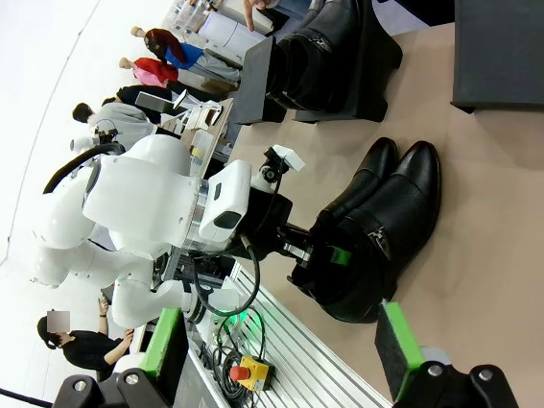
(1) The spot at pixel (203, 323) or the spot at pixel (538, 23), which one's closer? Answer in JSON.
Solution: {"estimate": "spot at pixel (538, 23)"}
(2) The spot at pixel (475, 191) or the spot at pixel (9, 194), which one's closer? Answer in JSON.
Solution: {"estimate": "spot at pixel (475, 191)"}
(3) The spot at pixel (127, 25) or the spot at pixel (537, 46), which one's closer? Answer in JSON.
Solution: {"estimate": "spot at pixel (537, 46)"}
(4) Depth of the spot at pixel (201, 239) from the viewer? Report lengths in centimetres. Answer in JSON.
Solution: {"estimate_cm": 37.4}
(5) Taking depth into account, what's the distance between the spot at pixel (127, 25) and the spot at pixel (9, 194)? Report lengths in centimetres. Answer in JSON.
Solution: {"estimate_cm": 219.2}
(6) For the log: distance between the spot at pixel (203, 323) and the spot at pixel (475, 191)? Report lengths in centimetres. Answer in JSON.
Solution: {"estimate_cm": 88.6}
